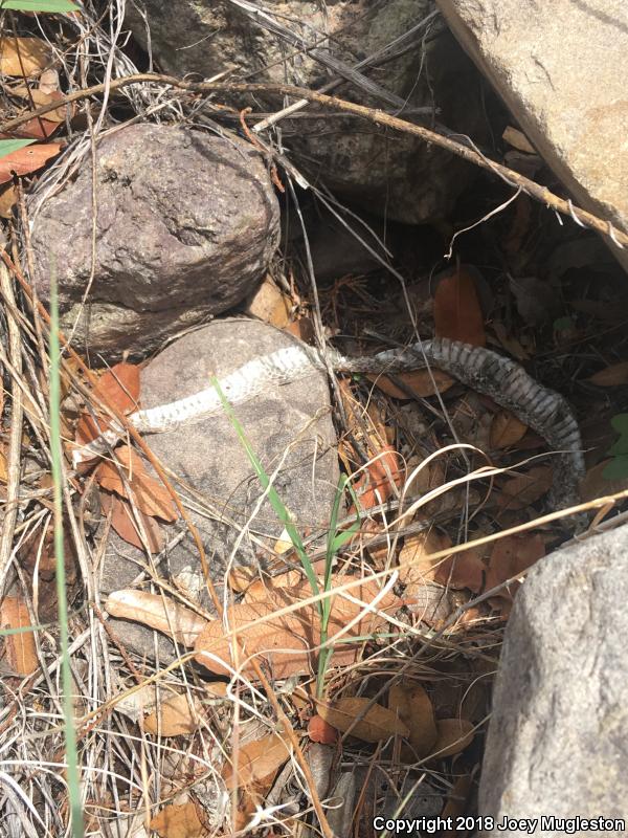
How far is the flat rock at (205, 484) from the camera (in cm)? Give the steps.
Edges: (212, 322), (209, 615)
Actual size ≈ 15.1 cm
Size in the image = √((212 - 209)² + (615 - 322)²) = 293 px
Focal length ≈ 1070 px
Distance from the camera = focal length · actual size / size in the image = 1070 · 15.1 / 293 = 55.1 cm
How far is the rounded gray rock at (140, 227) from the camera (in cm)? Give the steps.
Edges: (30, 237), (280, 237)
Actual size ≈ 12.5 cm
Size in the image = 280 - 30 = 250 px
Distance from the camera = focal length · actual size / size in the image = 1070 · 12.5 / 250 = 53.5 cm
